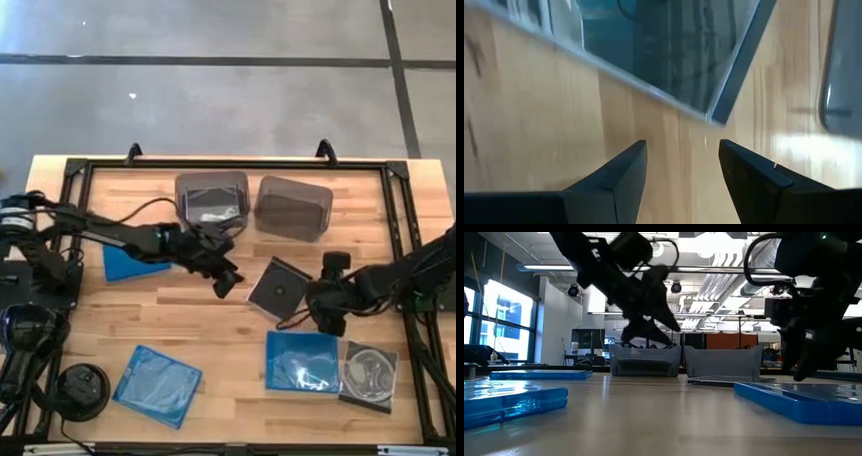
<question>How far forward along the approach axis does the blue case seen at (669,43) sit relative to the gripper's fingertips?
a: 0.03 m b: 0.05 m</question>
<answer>a: 0.03 m</answer>
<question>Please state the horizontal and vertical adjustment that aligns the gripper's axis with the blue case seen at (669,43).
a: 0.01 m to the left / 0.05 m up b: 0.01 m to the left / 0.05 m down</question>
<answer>a: 0.01 m to the left / 0.05 m up</answer>
